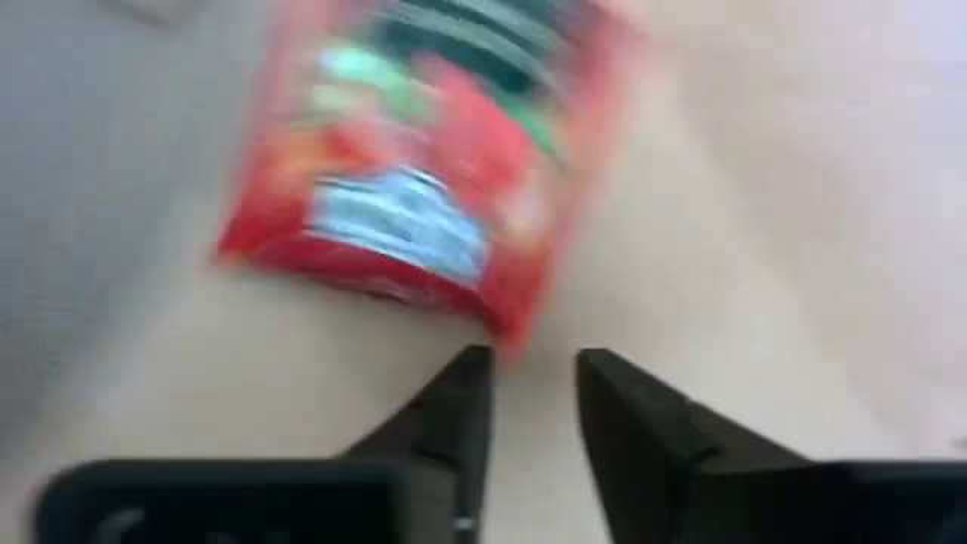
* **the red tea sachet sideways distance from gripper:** 0.024 metres left.
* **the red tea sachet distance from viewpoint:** 0.095 metres.
